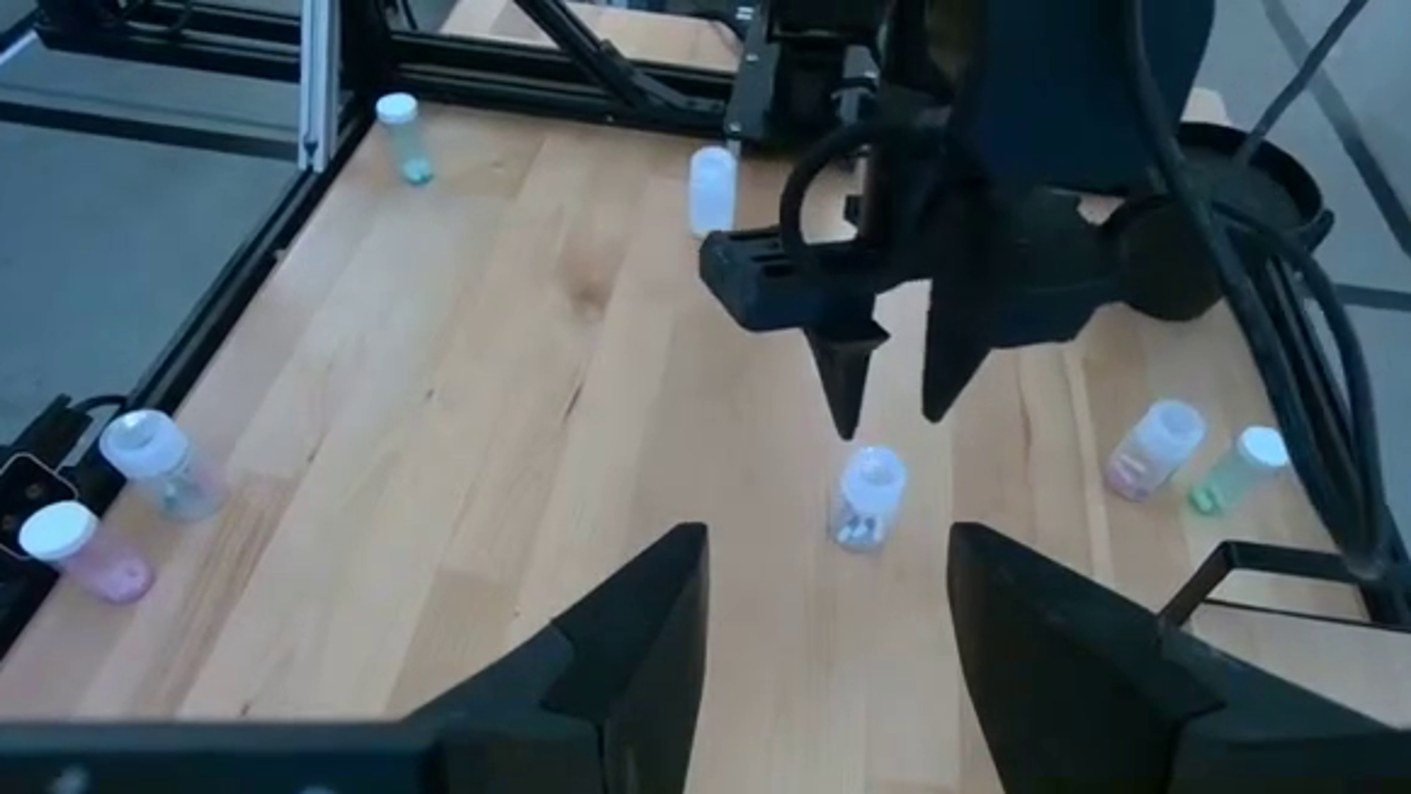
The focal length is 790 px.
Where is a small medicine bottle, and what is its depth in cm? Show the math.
Location: (146, 447)
Edge pixels: (116, 417), (212, 513)
Span in the image = √((212 − 116)² + (513 − 417)²) = 136 px
True span ≈ 6.9 cm
Depth = focal length × true span ÷ span in the image = 790 × 6.9 ÷ 136 = 40.1 cm
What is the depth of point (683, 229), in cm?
59.7
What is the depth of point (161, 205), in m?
1.740
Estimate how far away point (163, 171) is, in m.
1.809
